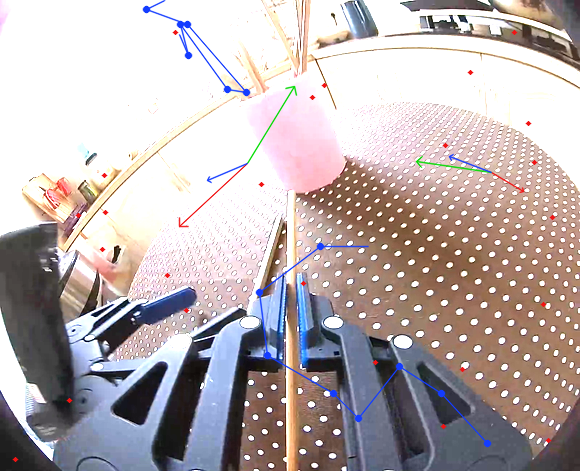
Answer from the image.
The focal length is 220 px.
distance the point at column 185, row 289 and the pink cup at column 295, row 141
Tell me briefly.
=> roughly 6.3 in
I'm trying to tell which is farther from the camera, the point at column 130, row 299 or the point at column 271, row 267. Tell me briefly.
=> The point at column 130, row 299 is farther.
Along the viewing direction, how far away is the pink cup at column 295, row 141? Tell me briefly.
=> I'd estimate 7.5 in.
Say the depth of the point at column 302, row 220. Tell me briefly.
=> 8.1 in or so.
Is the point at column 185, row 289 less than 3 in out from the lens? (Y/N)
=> N
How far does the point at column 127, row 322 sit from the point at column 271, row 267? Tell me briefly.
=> ~5.0 in
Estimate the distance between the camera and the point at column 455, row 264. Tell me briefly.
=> Close to 4.5 in.
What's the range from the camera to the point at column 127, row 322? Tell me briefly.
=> Estimated at 4.7 in.
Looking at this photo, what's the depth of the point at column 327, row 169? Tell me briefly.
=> Estimated at 8.6 in.
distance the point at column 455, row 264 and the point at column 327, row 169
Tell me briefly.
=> I get 5.8 in.
